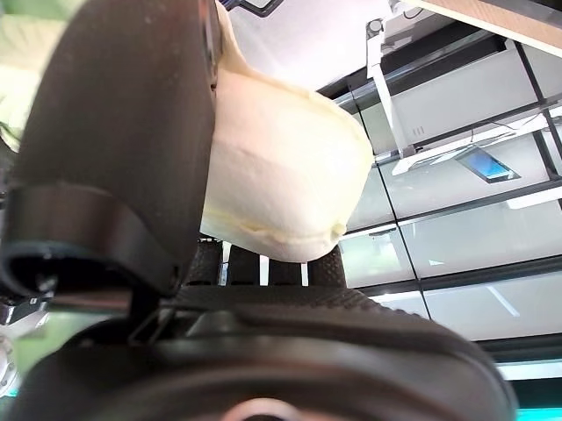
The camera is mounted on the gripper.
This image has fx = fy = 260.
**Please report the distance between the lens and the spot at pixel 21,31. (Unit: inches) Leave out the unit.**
4.0

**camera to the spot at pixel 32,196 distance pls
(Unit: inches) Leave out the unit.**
1.6

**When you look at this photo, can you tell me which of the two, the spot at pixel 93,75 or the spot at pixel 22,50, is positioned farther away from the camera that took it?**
spot at pixel 22,50

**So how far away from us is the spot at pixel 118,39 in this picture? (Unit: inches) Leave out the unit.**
2.0

